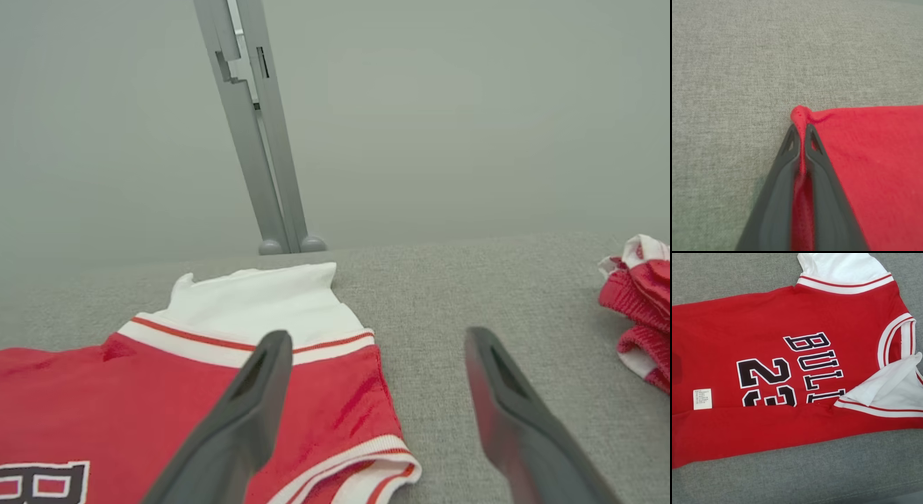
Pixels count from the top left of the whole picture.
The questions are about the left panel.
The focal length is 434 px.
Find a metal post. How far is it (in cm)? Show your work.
Position in the image: (250, 128)
Endpoints: (230, 128), (284, 114)
Span in pixels = √((284 − 230)² + (128 − 114)²) = 56 px
Physical span ≈ 7.8 cm
Depth = focal length × physical span ÷ span in pixels = 434 × 7.8 ÷ 56 = 60.4 cm
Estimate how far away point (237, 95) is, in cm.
56.7
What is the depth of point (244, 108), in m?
0.577
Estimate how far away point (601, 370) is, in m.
0.227
